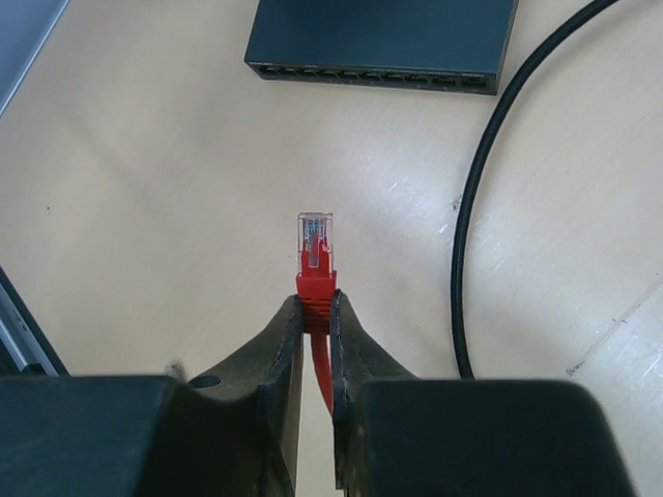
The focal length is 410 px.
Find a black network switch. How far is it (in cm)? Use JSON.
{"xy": [445, 46], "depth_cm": 21.6}
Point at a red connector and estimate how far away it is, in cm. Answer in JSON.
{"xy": [316, 279], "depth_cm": 13.5}
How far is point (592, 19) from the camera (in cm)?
21.1
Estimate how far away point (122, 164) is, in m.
0.327
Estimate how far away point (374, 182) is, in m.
0.247
